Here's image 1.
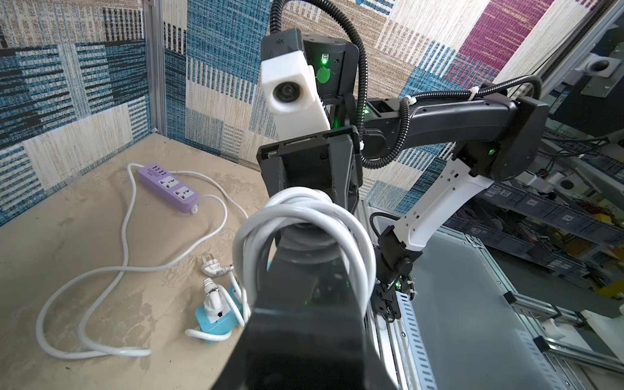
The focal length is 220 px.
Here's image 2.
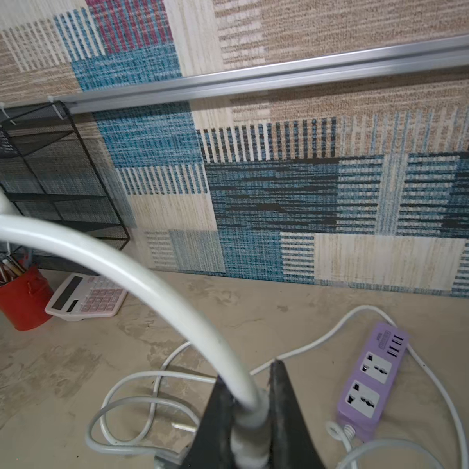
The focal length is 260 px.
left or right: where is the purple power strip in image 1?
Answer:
Left
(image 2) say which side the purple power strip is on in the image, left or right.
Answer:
Right
